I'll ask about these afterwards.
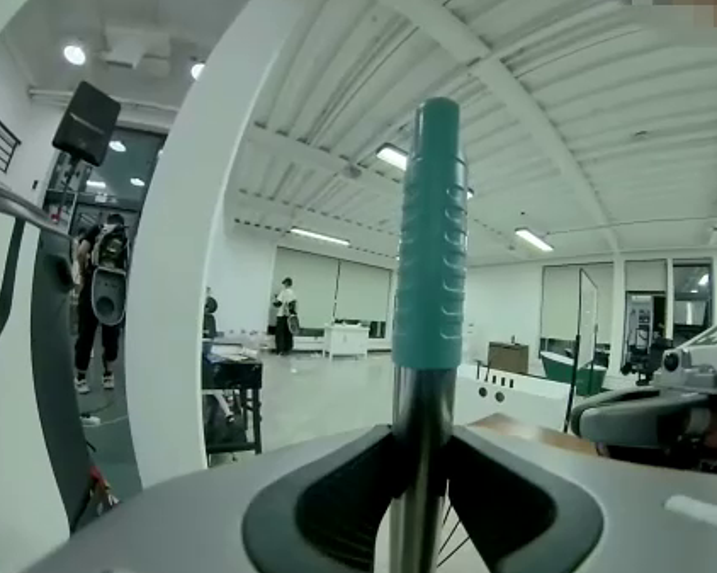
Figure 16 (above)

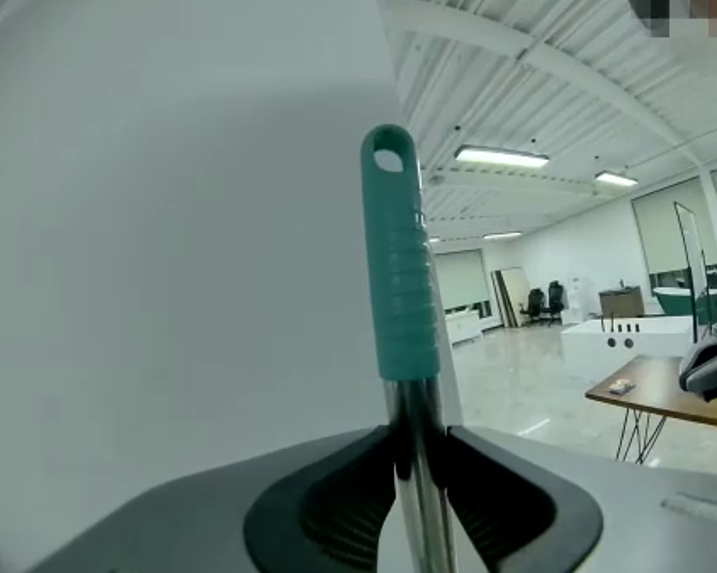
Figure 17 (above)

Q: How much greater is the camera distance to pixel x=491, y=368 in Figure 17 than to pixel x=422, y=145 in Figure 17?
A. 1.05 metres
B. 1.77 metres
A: A. 1.05 metres
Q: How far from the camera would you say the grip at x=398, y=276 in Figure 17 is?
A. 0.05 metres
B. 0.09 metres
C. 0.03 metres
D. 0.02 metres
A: B. 0.09 metres
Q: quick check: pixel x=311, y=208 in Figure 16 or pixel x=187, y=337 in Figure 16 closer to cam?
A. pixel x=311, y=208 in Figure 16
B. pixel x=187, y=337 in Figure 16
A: B. pixel x=187, y=337 in Figure 16
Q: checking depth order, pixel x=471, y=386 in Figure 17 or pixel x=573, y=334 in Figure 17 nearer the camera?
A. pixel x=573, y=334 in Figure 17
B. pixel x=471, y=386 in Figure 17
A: A. pixel x=573, y=334 in Figure 17
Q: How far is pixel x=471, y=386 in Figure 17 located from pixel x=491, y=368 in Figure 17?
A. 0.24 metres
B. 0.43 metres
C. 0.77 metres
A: C. 0.77 metres
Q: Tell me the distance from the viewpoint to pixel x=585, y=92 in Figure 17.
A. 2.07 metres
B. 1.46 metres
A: B. 1.46 metres
